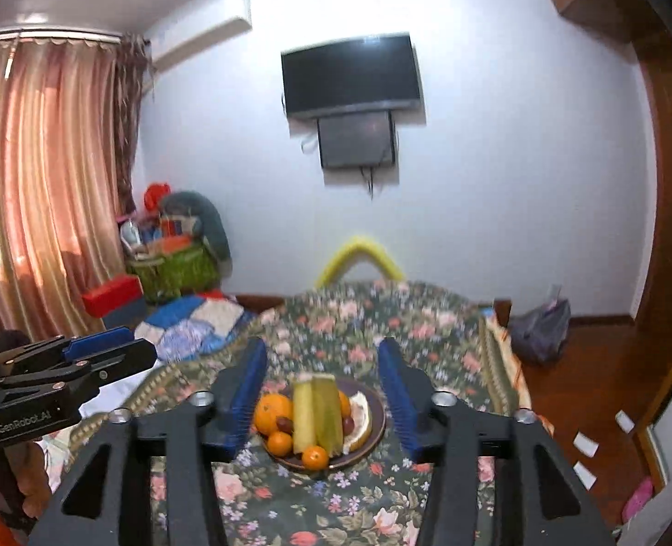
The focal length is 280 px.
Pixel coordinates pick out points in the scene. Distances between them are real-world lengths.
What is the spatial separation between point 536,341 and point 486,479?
3.814ft

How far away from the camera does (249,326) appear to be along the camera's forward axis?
2.765 feet

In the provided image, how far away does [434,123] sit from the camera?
1287 mm

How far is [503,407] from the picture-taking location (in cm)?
39.1

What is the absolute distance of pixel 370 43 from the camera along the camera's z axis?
1130mm

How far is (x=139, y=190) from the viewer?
1829mm

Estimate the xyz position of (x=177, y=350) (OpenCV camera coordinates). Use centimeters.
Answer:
(-56.4, 27.8, 88.4)

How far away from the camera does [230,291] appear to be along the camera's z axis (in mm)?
1974

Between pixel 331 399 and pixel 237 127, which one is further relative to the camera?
pixel 237 127

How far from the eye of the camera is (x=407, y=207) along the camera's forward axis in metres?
1.486

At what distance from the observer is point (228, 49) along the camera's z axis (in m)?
1.354

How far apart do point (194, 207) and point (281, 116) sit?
78.1 cm

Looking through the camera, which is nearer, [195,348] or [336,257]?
[195,348]

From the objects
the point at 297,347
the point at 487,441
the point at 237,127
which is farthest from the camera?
the point at 237,127

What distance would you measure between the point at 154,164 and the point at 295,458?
7.437ft

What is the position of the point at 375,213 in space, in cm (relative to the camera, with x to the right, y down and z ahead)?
(21.6, -32.8, 154.1)

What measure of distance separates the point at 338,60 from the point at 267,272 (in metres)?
1.372

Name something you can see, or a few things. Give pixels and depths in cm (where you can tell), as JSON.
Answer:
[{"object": "curtain", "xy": [39, 192]}, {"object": "pomelo slice", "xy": [359, 417], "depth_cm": 37.8}]
